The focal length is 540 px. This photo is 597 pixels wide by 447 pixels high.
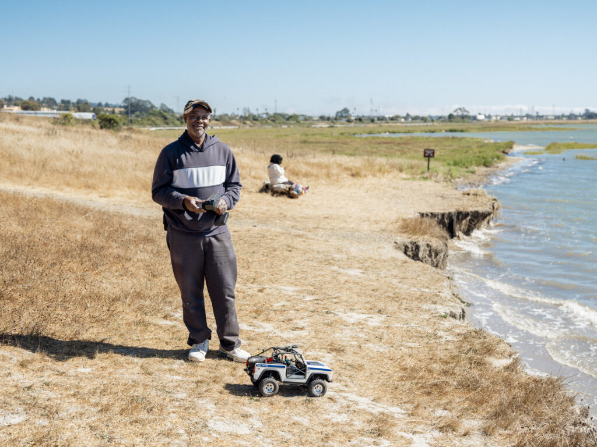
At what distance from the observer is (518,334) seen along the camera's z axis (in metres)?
8.67

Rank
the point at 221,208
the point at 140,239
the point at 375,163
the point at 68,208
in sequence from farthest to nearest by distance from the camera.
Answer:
the point at 375,163 → the point at 68,208 → the point at 140,239 → the point at 221,208

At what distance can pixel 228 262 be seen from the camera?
4.60 metres

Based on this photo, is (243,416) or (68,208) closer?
(243,416)

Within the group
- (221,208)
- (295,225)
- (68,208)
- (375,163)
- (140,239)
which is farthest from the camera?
(375,163)

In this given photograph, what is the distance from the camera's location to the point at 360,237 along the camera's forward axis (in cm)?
1189

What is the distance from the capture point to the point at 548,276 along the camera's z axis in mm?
12797

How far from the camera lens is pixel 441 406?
4520mm

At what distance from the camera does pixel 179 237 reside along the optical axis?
450 centimetres

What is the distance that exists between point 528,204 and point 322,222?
14.2 metres

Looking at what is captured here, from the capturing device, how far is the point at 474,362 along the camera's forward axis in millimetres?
5531

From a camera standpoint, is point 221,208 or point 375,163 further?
point 375,163

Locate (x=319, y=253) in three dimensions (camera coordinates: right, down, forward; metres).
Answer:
(0.38, 0.55, 9.91)

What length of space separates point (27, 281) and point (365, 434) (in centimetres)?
408

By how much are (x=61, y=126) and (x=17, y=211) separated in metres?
22.9

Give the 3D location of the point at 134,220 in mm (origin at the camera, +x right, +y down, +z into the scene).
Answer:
(-3174, -51, 10500)

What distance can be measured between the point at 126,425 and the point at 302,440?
1162 mm

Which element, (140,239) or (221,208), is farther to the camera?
(140,239)

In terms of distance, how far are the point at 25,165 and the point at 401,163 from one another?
1767 centimetres

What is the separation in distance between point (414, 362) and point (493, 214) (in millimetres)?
14243

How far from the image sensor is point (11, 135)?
2017cm

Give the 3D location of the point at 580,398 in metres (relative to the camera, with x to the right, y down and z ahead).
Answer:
(3.36, 2.09, 6.45)

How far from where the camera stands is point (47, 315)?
5188mm
